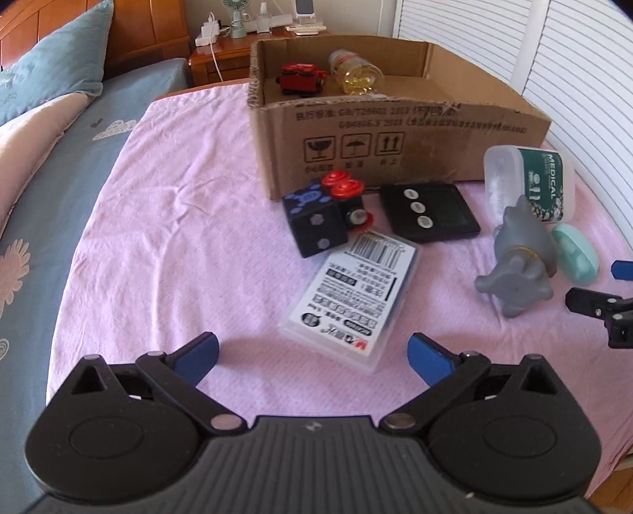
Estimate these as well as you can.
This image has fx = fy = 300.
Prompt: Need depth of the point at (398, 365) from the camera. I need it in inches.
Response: The camera is 5.8in from the point at (398, 365).

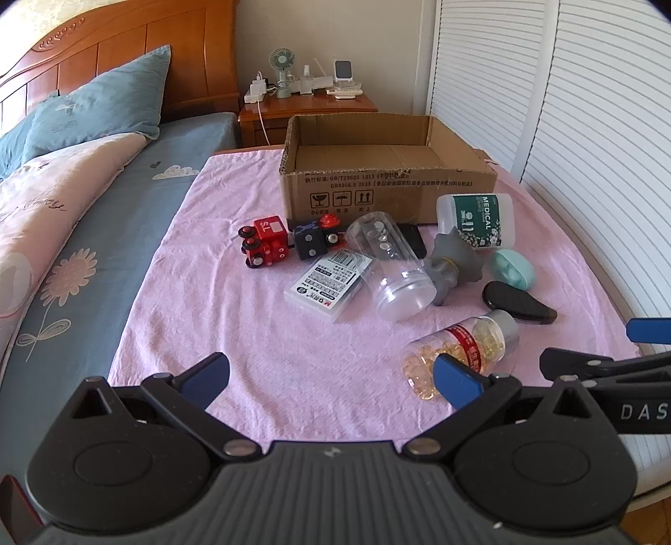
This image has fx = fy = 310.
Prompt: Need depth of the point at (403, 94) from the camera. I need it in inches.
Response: The camera is 50.0in from the point at (403, 94).

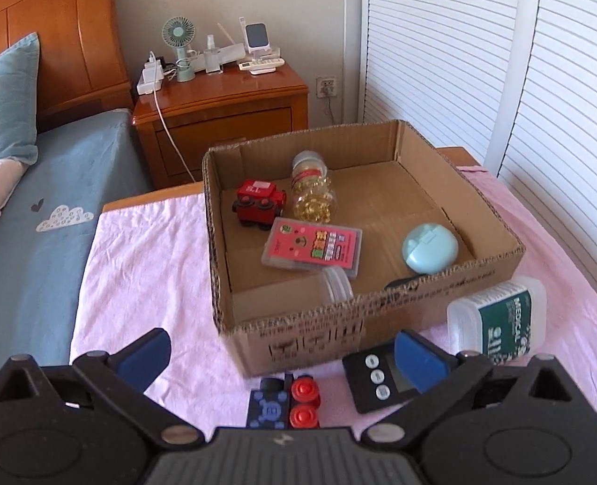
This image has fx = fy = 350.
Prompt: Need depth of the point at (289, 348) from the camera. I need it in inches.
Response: The camera is 9.5in from the point at (289, 348).

